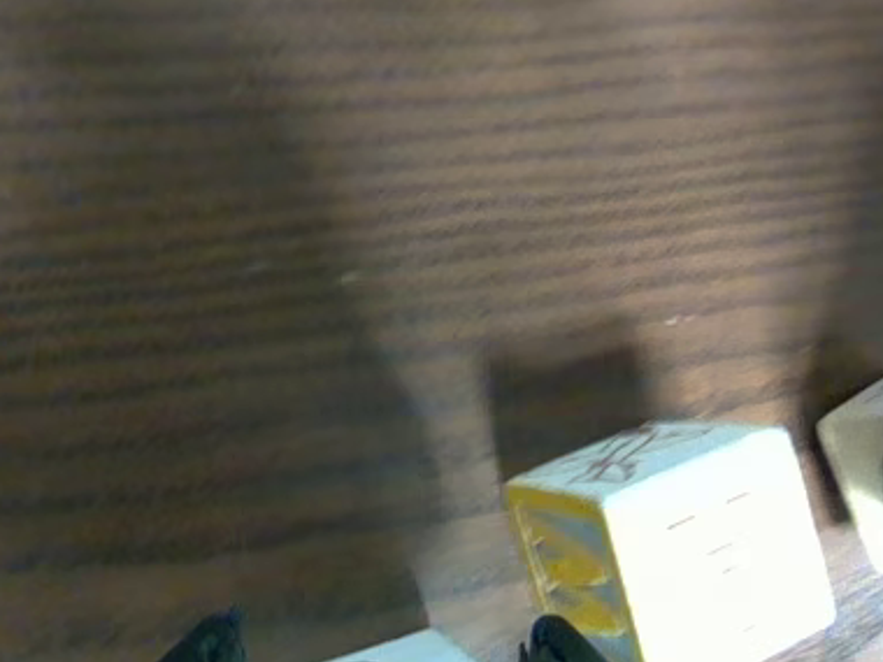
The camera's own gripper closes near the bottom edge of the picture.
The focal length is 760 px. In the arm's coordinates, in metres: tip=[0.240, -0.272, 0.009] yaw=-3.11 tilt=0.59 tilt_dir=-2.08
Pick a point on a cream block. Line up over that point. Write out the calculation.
Cream block: at (705, 553)
Spot straight below the gripper: (336, 617)
Gap right in the picture ≈ 0.040 m
Gap up in the picture ≈ 0.013 m
Picture right, in the arm's axes = (cos(yaw), sin(yaw)) = (cos(-3.11), sin(-3.11)) = (-1.000, -0.032)
Picture up, in the arm's axes = (-sin(yaw), cos(yaw)) = (0.032, -1.000)
Move = gap right × picture right + gap up × picture up = 0.040 × (-1.000, -0.032) + 0.013 × (0.032, -1.000) = (-0.040, -0.014) m
Target = tip + move = (0.240, -0.272) + (-0.040, -0.014) = (0.200, -0.286) m
Distance to move = √((-0.040)² + (-0.014)²) = 0.042 m
Already lined up (within 0.02 m)? 0.042 ≥ 0.02, so no
